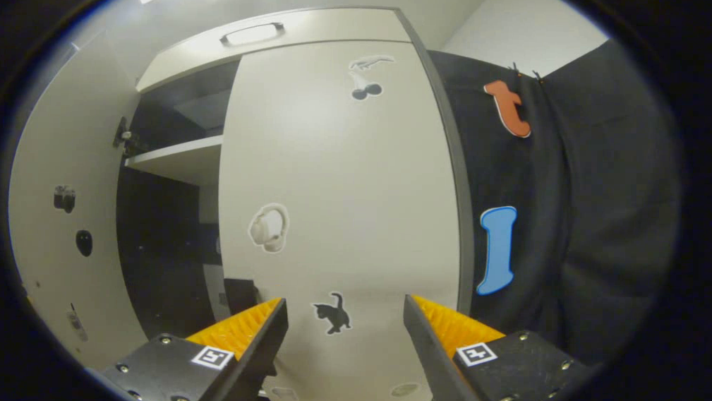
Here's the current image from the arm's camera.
the spot at pixel (188, 87) or the spot at pixel (238, 106) farther away: The spot at pixel (188, 87)
the spot at pixel (528, 283) depth estimate: 54.1 centimetres
greater camera distance (the spot at pixel (261, 300), the spot at pixel (420, 128)): The spot at pixel (420, 128)
depth to the spot at pixel (367, 71): 22.4 centimetres
true distance the spot at pixel (367, 71) to the spot at pixel (528, 283): 79.3 centimetres
